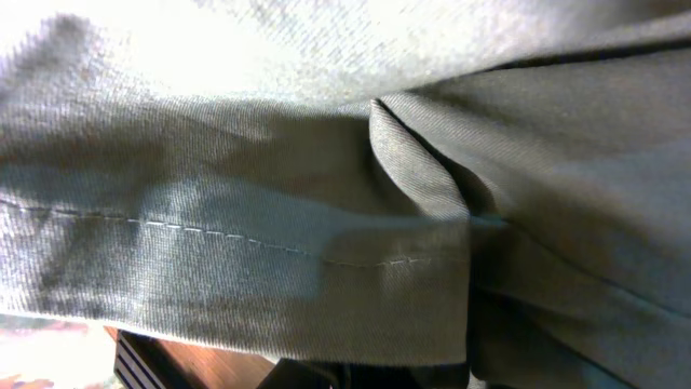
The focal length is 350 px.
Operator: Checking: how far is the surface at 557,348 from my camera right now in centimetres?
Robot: approx. 6.5 cm
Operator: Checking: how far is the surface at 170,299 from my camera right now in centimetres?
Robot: approx. 7.8 cm
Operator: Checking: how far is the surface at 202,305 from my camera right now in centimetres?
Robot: approx. 7.8 cm
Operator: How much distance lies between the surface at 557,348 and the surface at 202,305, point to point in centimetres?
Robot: approx. 7.3 cm
